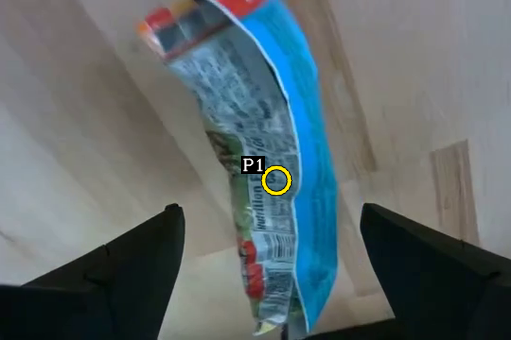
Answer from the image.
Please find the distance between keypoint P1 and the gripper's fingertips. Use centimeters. 2.6
